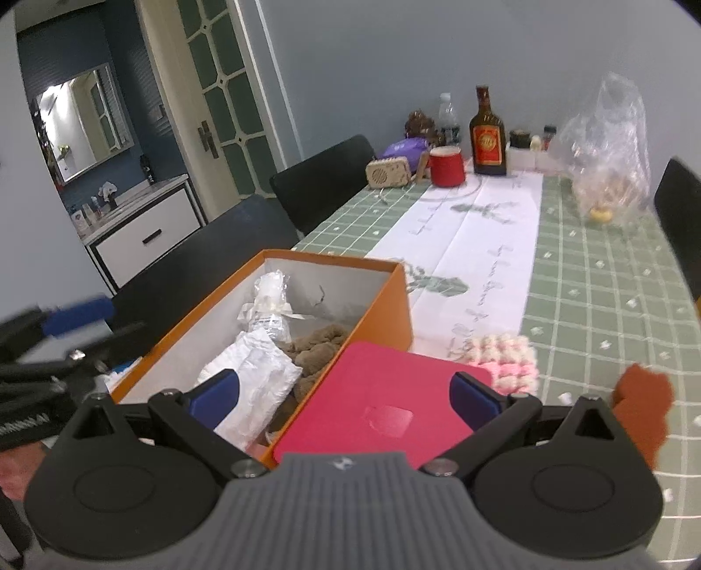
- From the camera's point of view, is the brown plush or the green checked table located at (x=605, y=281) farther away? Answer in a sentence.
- The green checked table sits farther back.
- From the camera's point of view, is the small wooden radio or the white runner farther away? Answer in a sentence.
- The small wooden radio sits farther back.
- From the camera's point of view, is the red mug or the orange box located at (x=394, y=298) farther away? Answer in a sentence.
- The red mug sits farther back.
